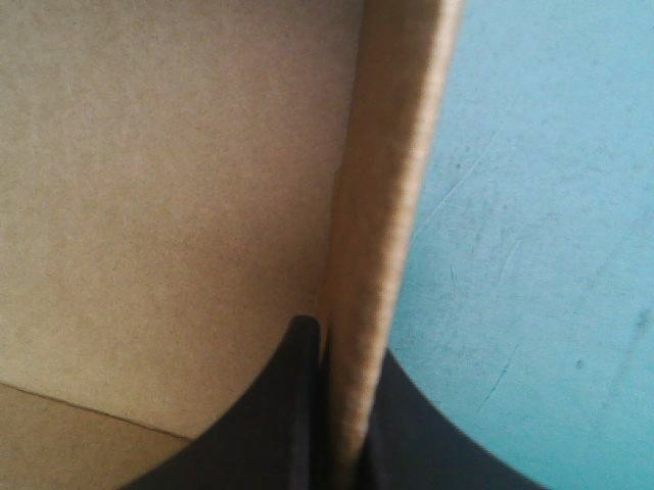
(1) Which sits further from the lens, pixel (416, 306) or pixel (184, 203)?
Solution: Pixel (416, 306)
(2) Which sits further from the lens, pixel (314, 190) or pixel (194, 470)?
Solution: Pixel (314, 190)
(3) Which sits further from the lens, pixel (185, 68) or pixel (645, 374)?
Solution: Pixel (645, 374)
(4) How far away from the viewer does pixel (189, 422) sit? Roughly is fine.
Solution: 198 millimeters
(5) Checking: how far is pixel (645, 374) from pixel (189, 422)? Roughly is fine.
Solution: 217 millimeters
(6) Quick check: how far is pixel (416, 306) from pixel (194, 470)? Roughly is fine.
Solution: 204 millimeters
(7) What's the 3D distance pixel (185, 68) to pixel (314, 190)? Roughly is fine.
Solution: 58 millimeters
